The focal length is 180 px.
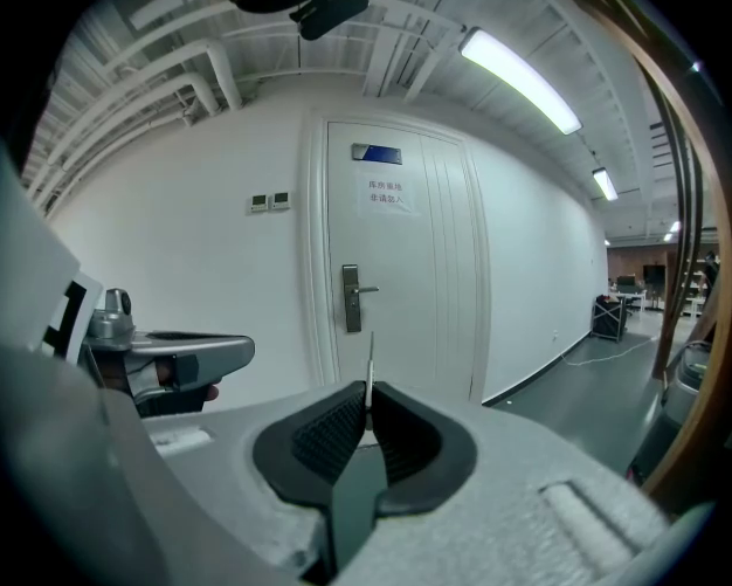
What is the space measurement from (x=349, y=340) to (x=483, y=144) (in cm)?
170.5

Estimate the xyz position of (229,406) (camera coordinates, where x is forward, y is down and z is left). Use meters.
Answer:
(0.728, 0.617, 0.742)

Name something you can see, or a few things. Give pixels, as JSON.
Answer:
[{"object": "key", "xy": [371, 365]}]

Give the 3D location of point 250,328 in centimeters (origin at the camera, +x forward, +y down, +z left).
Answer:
(74.5, 16.6, 54.3)

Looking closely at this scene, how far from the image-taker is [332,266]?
31.99 inches

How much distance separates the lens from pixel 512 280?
1051 mm

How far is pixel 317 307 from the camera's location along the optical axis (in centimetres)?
79.6

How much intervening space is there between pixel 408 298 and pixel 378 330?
22.4cm

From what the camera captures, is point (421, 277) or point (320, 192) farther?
point (421, 277)

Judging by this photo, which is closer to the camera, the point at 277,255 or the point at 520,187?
the point at 277,255

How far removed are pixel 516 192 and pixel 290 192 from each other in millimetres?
1631

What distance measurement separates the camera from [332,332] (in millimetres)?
826

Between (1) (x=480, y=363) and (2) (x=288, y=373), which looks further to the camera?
(1) (x=480, y=363)

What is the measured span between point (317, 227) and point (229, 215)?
44.5cm

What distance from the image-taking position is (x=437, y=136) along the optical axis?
877 mm

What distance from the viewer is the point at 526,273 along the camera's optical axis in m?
1.087

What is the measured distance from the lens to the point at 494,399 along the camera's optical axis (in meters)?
1.060

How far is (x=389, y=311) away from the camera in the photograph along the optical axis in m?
0.876
